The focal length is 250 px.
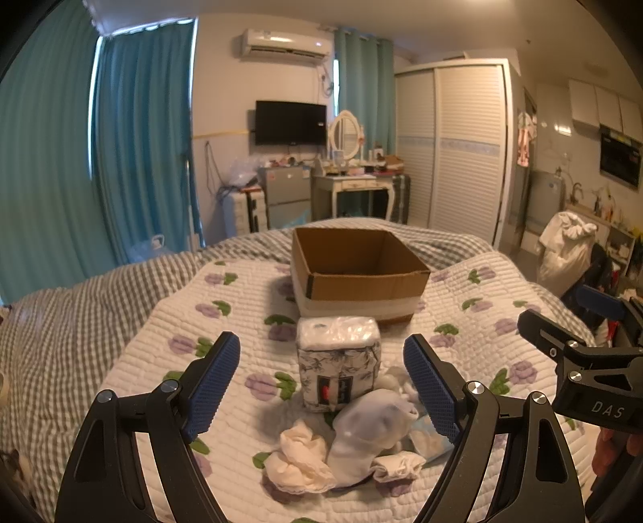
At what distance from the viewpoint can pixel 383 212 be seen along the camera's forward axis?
257.6cm

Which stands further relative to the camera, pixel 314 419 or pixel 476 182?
pixel 476 182

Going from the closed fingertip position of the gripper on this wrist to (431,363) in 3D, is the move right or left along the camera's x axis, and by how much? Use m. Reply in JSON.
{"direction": "right", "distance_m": 0.046}

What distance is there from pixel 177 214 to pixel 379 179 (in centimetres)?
192.3

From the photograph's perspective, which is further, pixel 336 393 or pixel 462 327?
pixel 462 327

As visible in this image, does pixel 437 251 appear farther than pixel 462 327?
Yes

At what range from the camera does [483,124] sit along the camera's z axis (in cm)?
160.1

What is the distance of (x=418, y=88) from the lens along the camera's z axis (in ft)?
6.731

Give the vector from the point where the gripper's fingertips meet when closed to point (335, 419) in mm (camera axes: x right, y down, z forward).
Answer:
(19, 131, 110)

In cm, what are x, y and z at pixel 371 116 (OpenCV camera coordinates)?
(59.0, -172.3, 234.3)

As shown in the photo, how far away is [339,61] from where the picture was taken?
1.912m

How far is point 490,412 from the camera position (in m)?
0.056

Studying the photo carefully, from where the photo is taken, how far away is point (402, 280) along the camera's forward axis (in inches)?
14.88

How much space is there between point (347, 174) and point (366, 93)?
1.076m

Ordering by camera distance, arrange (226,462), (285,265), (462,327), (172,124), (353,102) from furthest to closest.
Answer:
(353,102), (172,124), (285,265), (462,327), (226,462)

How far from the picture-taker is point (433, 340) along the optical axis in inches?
15.23

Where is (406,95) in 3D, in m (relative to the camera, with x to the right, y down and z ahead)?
(1.026, -2.047, 2.234)

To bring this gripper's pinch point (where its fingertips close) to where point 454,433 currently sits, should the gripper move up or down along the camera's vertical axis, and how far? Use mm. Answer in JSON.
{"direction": "down", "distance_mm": 19}

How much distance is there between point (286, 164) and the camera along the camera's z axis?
1.929m

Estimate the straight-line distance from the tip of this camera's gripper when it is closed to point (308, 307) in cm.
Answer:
23.6

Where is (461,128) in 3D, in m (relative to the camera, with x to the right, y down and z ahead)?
(1.388, -1.378, 1.825)

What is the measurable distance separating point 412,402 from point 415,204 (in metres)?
2.762

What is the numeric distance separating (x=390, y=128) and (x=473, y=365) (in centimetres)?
295.9

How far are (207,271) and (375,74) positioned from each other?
9.532 ft

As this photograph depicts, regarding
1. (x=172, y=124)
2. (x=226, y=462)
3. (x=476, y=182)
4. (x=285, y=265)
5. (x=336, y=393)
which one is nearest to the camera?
(x=226, y=462)

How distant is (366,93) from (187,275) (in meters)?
2.735

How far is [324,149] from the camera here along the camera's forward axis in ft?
7.545
